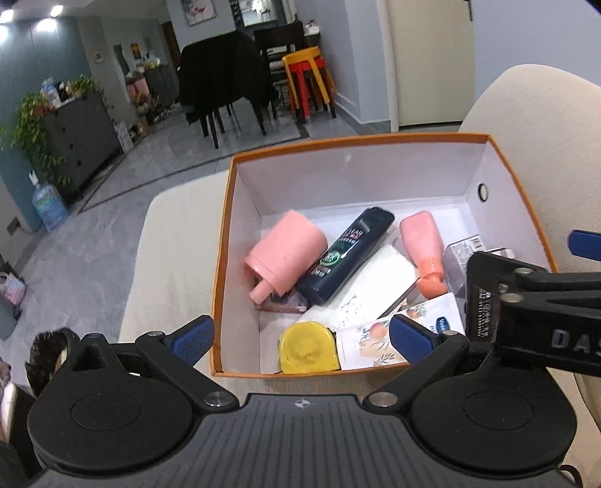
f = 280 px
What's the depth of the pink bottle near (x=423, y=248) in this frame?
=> Roughly 26.9cm from the viewpoint.
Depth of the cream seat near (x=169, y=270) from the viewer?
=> Its depth is about 36.4cm.
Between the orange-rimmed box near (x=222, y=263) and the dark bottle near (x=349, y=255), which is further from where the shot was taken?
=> The dark bottle, it's more distant.
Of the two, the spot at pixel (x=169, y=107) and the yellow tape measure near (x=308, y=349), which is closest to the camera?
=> The closer one is the yellow tape measure near (x=308, y=349).
